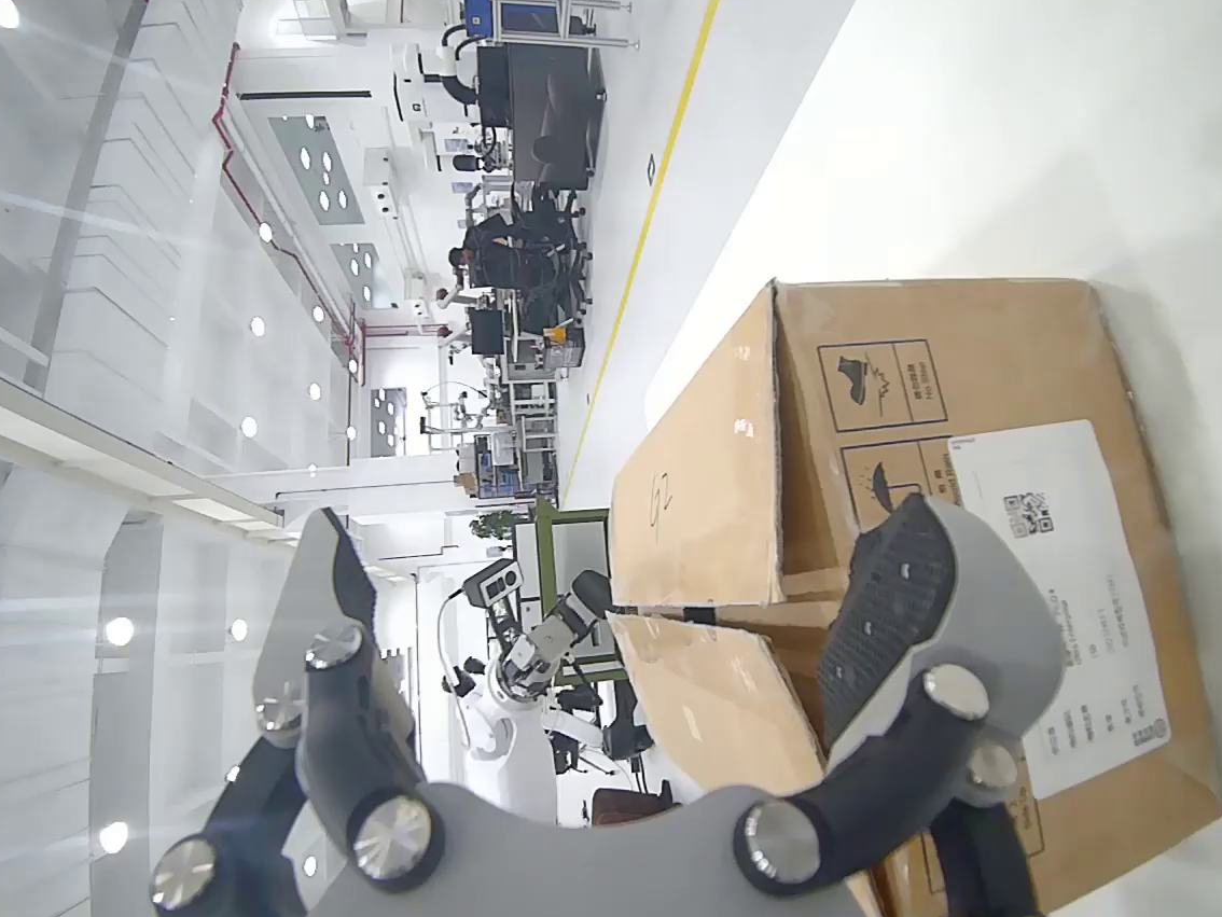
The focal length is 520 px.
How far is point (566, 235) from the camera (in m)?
4.194
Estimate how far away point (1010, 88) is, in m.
0.240
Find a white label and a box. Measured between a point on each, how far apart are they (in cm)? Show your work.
White label: pixel (1039, 483), depth ≈ 19.1 cm
Box: pixel (842, 400), depth ≈ 18.4 cm
Gap in the image plane ≈ 8.8 cm
Depth gap = 19.1 - 18.4 = 0.7 cm
Straight-line distance = √(gap in the image plane² + depth gap²) = √(8.8² + 0.7²) = 8.8 cm
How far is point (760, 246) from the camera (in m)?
0.509
